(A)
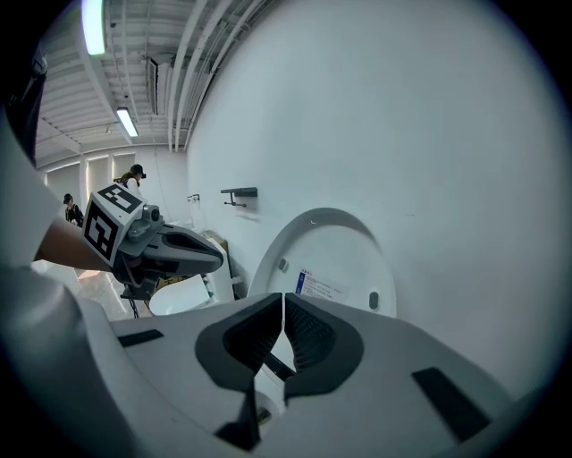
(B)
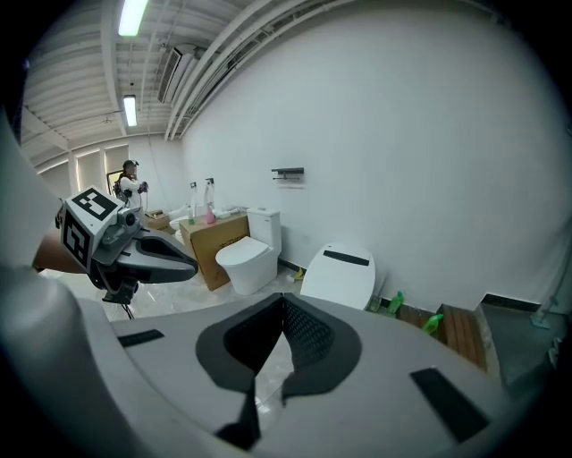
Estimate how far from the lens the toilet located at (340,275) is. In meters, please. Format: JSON {"estimate_m": 0.731}
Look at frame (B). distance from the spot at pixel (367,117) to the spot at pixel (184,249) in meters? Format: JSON {"estimate_m": 1.138}
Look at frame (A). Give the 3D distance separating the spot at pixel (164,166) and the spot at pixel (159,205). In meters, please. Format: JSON {"estimate_m": 1.172}
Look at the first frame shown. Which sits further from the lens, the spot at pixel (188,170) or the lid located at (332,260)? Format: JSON {"estimate": "spot at pixel (188,170)"}
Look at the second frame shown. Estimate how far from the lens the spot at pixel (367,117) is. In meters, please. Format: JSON {"estimate_m": 0.667}
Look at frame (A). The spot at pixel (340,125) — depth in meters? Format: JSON {"estimate_m": 0.321}
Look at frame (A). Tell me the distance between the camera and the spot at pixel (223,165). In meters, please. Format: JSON {"estimate_m": 0.991}
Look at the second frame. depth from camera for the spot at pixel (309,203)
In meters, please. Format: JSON {"estimate_m": 1.161}
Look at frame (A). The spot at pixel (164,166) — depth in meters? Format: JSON {"estimate_m": 3.079}
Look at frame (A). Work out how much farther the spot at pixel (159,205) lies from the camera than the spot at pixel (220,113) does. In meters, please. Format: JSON {"estimate_m": 2.221}
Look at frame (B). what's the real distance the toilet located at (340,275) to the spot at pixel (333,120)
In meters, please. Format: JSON {"estimate_m": 1.071}
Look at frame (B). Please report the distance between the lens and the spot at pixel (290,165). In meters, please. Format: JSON {"estimate_m": 1.164}
